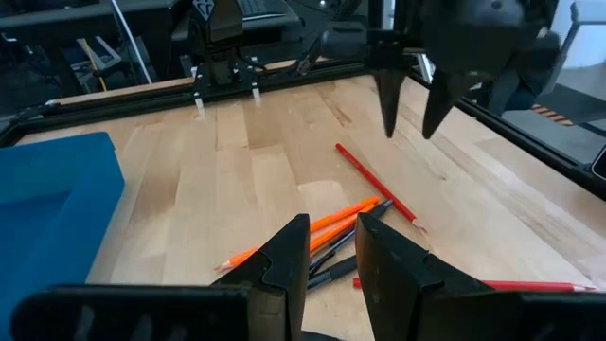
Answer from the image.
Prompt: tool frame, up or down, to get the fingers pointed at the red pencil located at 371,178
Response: down

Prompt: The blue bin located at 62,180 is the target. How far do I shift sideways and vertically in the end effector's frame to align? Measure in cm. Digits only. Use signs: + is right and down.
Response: -31.4, 8.2

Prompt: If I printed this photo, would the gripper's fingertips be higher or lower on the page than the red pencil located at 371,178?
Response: lower

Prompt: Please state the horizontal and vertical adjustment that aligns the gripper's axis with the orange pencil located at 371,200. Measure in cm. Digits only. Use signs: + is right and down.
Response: 5.6, 7.7

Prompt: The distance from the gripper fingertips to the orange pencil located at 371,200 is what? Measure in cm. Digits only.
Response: 21.2

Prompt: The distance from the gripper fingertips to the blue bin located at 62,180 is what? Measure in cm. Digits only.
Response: 41.2

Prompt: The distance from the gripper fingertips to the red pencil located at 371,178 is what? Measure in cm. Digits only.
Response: 24.4

